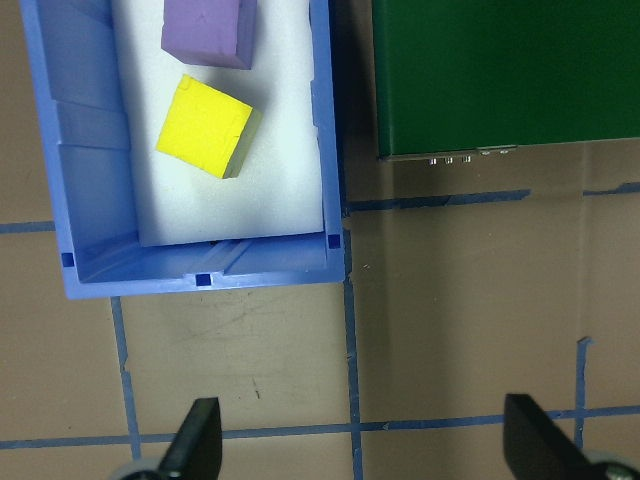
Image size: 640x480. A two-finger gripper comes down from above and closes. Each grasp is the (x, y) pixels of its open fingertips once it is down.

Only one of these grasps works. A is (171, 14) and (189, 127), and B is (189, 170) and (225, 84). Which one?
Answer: B

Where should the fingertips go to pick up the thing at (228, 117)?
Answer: [[185, 171], [230, 84]]

